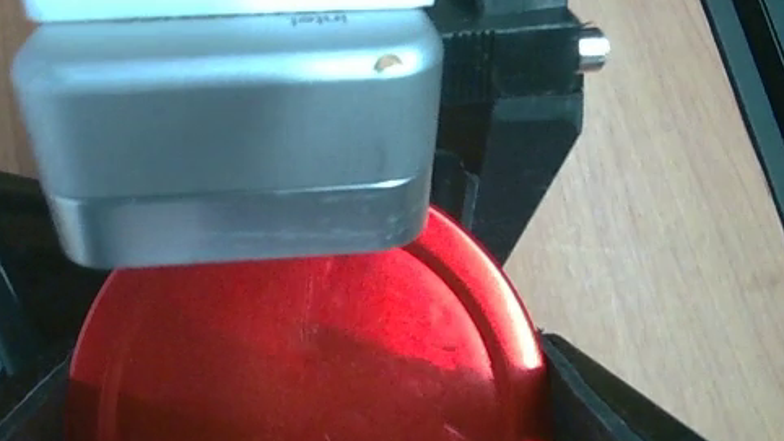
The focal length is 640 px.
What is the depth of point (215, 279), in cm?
8.4
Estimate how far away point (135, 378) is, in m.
0.083
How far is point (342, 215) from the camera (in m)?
0.065
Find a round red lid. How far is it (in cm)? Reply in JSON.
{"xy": [350, 394], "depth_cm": 8.2}
